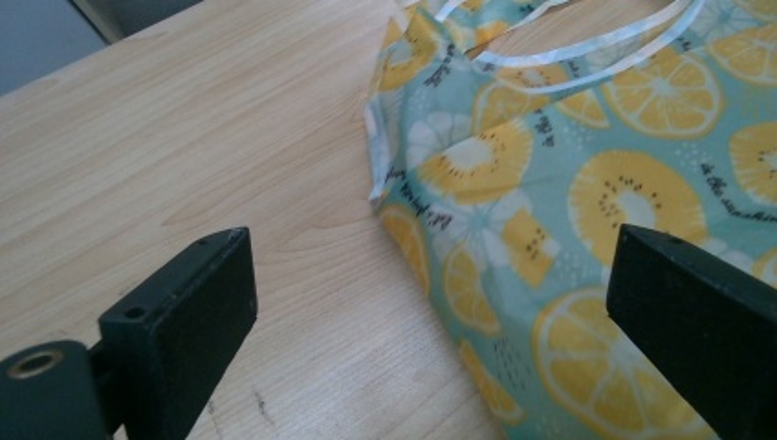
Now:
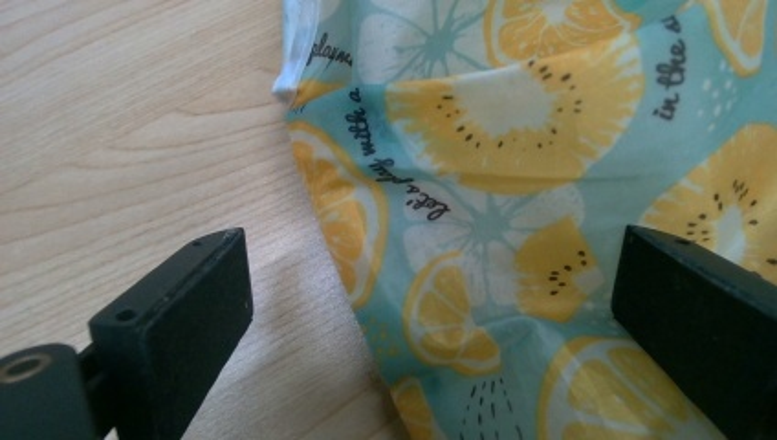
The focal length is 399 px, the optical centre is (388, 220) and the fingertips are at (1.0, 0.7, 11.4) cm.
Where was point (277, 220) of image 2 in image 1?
[379, 286]
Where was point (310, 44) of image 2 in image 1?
[386, 173]
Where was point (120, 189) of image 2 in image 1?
[284, 275]
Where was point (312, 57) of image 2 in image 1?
[387, 178]
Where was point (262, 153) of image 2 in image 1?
[366, 247]
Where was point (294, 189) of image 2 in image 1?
[388, 266]
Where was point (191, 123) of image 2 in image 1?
[322, 233]
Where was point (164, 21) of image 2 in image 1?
[301, 176]
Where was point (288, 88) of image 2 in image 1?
[376, 197]
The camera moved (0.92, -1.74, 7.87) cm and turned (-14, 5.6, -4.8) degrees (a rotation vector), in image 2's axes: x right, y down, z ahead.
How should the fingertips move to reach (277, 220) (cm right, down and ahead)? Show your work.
Match in image 1: (379, 286)
Lens distortion: small
With the camera's turn undone = (379, 286) rotated by (14, -5.6, 4.8) degrees = (339, 185)
Parallax in x = 339 - 277 = 62 px
Pixels from centre = 339 - 388 = -49 px
Depth = (focal length * move right - pixels from centre * move ahead) / parallax = (399 * 0.92 - (-49) * 7.87) / 62 = (367.08 - (-385.63)) / 62 = 752.71 / 62 = 12.1 cm
Right of the camera = (x - centre x) * depth / focal length = (277 - 388) * 12.1 / 399 = -3.4 cm
Down from the camera = (y - centre y) * depth / focal length = (220 - 220) * 12.1 / 399 = 0.0 cm
Offset = (right, down, depth) - fingertips = (-3.4, 0.0, 12.1) - (1.0, 0.7, 11.4) = (-4.4, -0.7, 0.7) cm
Would the fingertips close on that exact spot? maybe
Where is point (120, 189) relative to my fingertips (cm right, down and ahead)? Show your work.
Match in image 1: (284, 275)
Lens distortion: small
With the camera's turn undone = (284, 275) rotated by (14, -5.6, 4.8) degrees = (241, 166)
Parallax in x = 241 - 120 = 121 px
Pixels from centre = 241 - 388 = -147 px
Depth = (focal length * move right - pixels from centre * move ahead) / parallax = (399 * 0.92 - (-147) * 7.87) / 121 = (367.08 - (-1156.89)) / 121 = 1523.97 / 121 = 12.6 cm
Right of the camera = (x - centre x) * depth / focal length = (120 - 388) * 12.6 / 399 = -8.5 cm
Down from the camera = (y - centre y) * depth / focal length = (189 - 220) * 12.6 / 399 = -1.0 cm
Offset = (right, down, depth) - fingertips = (-8.5, -1.0, 12.6) - (1.0, 0.7, 11.4) = (-9.5, -1.7, 1.2) cm
Would the fingertips close on that exact spot? no
